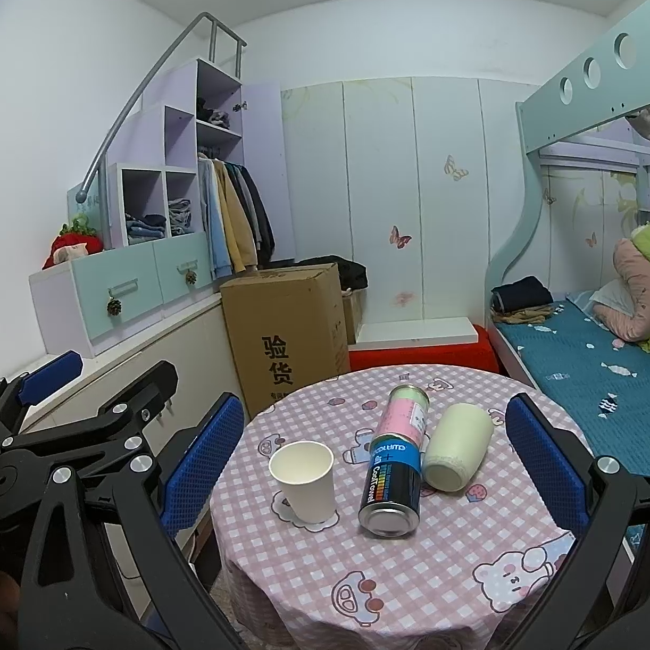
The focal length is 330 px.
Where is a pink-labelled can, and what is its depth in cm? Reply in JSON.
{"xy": [403, 418], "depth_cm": 42.5}
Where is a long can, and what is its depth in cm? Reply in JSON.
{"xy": [388, 511], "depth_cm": 27.8}
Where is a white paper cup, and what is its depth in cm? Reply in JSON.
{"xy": [302, 466], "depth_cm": 35.0}
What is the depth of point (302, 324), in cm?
123.8
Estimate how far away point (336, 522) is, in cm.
32.6
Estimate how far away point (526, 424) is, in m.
0.097
